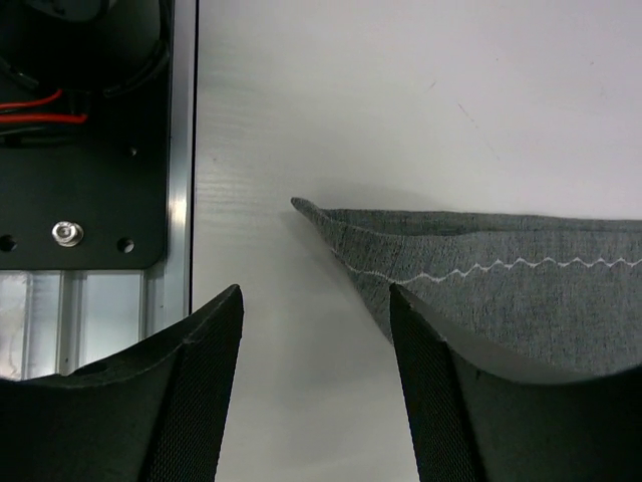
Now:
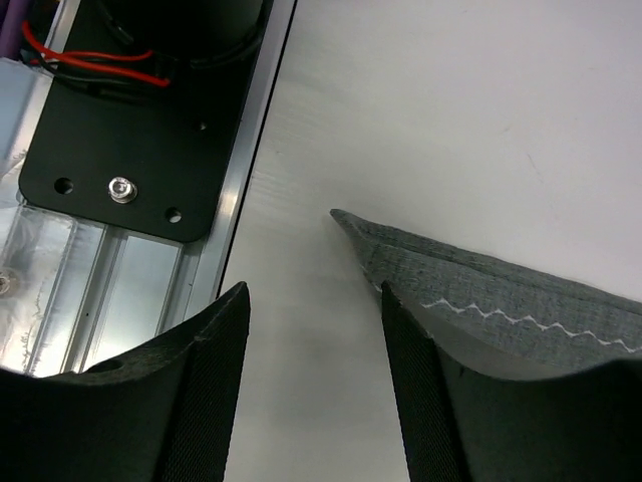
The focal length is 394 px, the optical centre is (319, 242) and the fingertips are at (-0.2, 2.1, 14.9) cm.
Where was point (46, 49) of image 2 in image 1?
out of view
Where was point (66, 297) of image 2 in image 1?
[40, 349]
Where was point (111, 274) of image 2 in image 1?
[80, 316]
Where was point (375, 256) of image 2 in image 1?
[345, 238]
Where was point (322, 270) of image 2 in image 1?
[291, 261]
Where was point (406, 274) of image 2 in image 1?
[377, 255]
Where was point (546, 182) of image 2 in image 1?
[481, 127]
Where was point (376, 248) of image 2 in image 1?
[345, 230]
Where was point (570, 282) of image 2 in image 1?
[522, 216]
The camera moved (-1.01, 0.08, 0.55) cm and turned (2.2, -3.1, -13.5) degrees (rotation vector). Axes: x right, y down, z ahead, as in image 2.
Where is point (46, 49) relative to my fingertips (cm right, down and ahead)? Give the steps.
In image 1: out of view, so can't triangulate
Depth by eye ≈ 14.4 cm
Right of the camera = (x - centre x) * depth / focal length = (46 - 319) * 14.4 / 394 = -10.0 cm
Down from the camera = (y - centre y) * depth / focal length = (49 - 242) * 14.4 / 394 = -7.1 cm
Offset = (right, down, depth) - fingertips = (-10.0, -7.1, 14.4) - (-0.2, 2.1, 14.9) = (-9.8, -9.2, -0.5) cm
Between the fingers? no
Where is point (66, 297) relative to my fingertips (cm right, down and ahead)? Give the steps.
In image 1: (40, 349)
Lens distortion: small, but the point shifts too little to triangulate reliably
Depth by eye ≈ 14.6 cm
Right of the camera = (x - centre x) * depth / focal length = (66 - 319) * 14.6 / 394 = -9.4 cm
Down from the camera = (y - centre y) * depth / focal length = (297 - 242) * 14.6 / 394 = 2.0 cm
Offset = (right, down, depth) - fingertips = (-9.4, 2.0, 14.6) - (-0.2, 2.1, 14.9) = (-9.2, -0.1, -0.3) cm
Between the fingers? no
